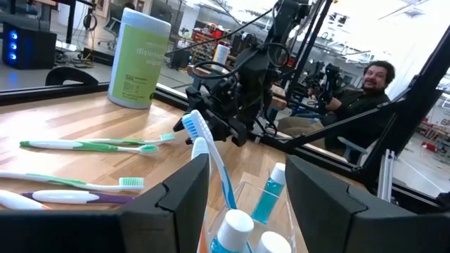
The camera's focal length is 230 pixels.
Can you tell me whether moving the gripper 0.39 metres forward would bring its fingertips beyond the white-capped blue bottle seen at (275, 183)?
Yes.
Left or right: which lateral move takes the gripper toward the white-capped blue bottle seen at (275, 183)?
Right.
What displacement of the white-capped blue bottle seen at (275, 183), in camera-frame left/right, up/down and forward/back, would make it coincide with the toothbrush seen at (53, 196)?
Left: 0.280 metres / down: 0.000 metres / back: 0.069 metres.
